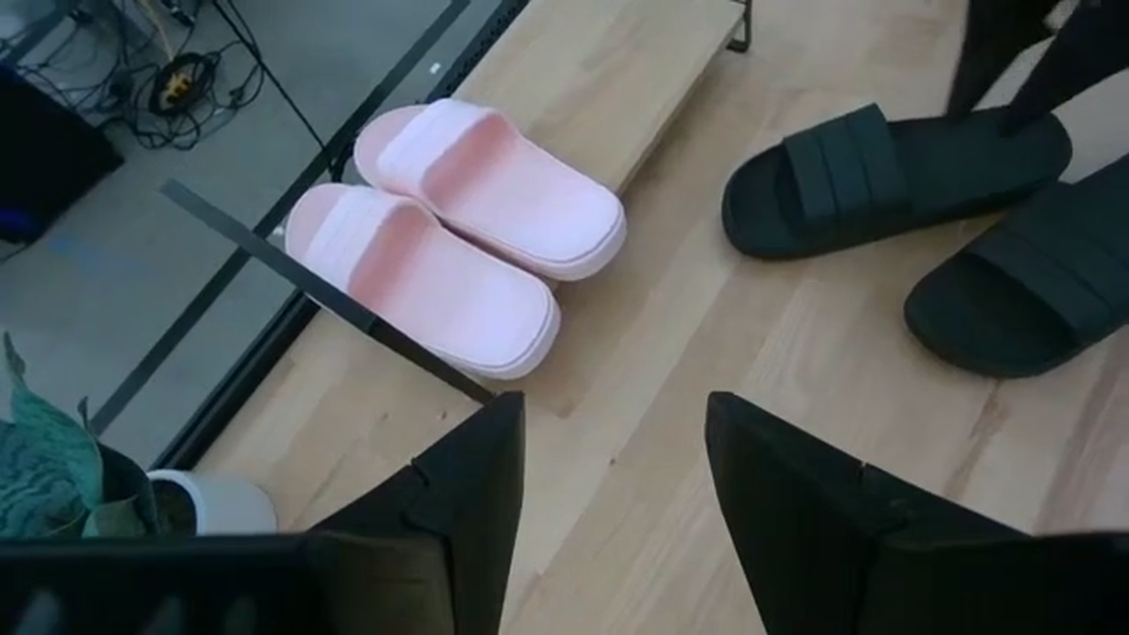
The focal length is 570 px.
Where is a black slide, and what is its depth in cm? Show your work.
Location: (865, 179)
Edge pixels: (879, 110), (908, 230)
Size in the image = √((908 - 879)² + (230 - 110)²) = 123 px
True size ≈ 8.9 cm
Depth = focal length × true size / size in the image = 570 × 8.9 / 123 = 41.2 cm
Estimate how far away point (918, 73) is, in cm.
48.9
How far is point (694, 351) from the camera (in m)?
0.430
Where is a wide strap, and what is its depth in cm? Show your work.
Location: (452, 117)
Edge pixels: (390, 189), (472, 105)
Size in the image = √((472 - 390)² + (189 - 105)²) = 117 px
True size ≈ 9.2 cm
Depth = focal length × true size / size in the image = 570 × 9.2 / 117 = 44.8 cm
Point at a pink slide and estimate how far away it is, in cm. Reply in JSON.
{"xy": [445, 152], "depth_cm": 42.2}
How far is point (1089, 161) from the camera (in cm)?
42.7
